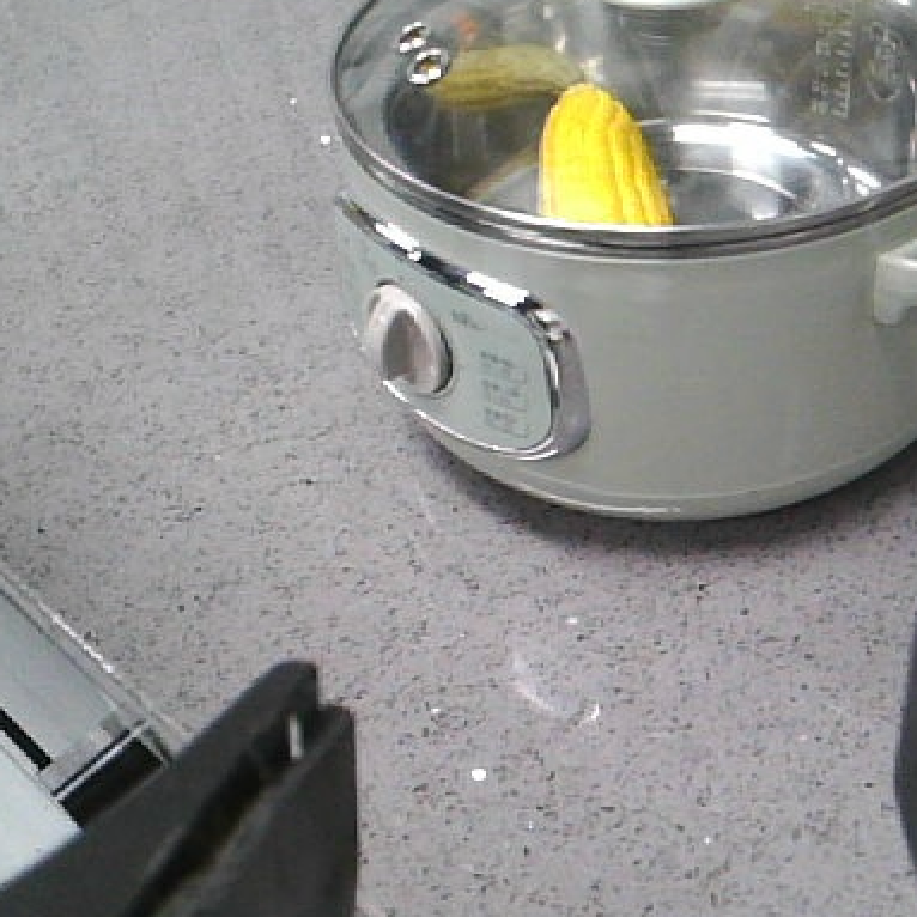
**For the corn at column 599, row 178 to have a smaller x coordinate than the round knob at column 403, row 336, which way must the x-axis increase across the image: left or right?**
left

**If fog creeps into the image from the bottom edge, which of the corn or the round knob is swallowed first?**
the round knob

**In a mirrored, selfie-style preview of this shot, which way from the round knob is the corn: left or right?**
left

